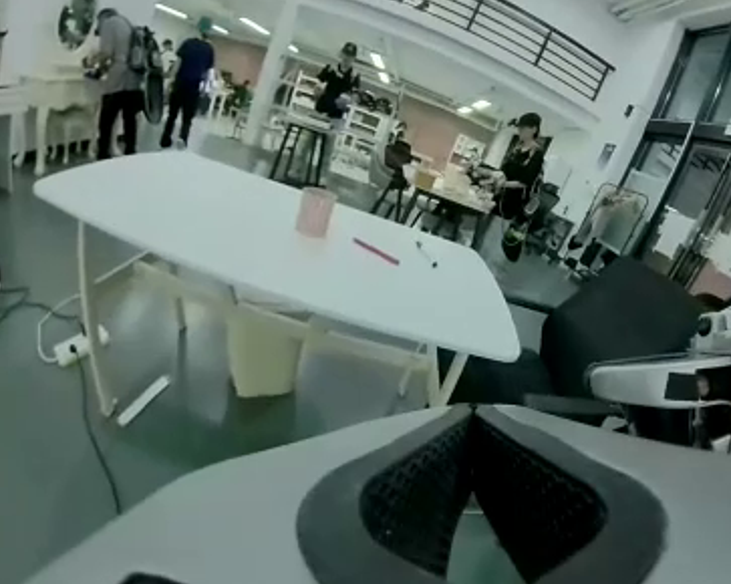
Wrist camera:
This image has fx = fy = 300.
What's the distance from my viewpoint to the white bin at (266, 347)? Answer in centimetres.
110.9
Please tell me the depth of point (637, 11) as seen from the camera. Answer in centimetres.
232.9
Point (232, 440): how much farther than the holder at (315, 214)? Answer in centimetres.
31.2
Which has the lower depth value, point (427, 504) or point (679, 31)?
point (427, 504)
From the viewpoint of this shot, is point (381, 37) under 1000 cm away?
yes
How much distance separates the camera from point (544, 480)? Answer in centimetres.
6.4
